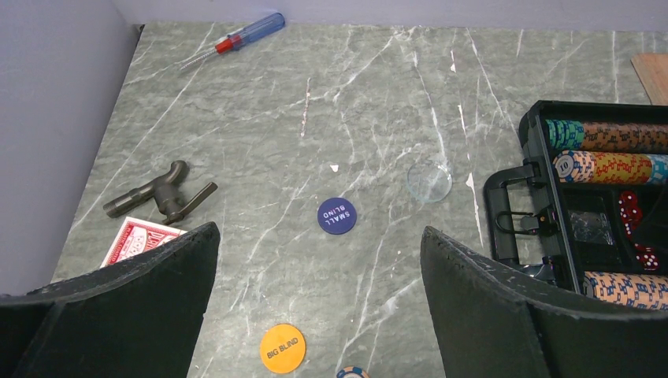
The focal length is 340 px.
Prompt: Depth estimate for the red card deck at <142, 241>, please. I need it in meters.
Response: The camera is 0.395 meters from the red card deck at <142, 241>.

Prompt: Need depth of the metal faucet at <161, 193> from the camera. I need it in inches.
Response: Roughly 16.1 inches from the viewpoint.

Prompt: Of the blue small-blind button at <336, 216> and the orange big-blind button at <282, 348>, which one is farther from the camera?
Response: The farther one is the blue small-blind button.

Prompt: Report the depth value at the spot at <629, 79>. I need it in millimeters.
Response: 513 millimeters, roughly.

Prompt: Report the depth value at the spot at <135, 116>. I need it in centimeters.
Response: 48.5 centimeters.

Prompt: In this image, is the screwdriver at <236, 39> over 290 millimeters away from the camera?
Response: yes

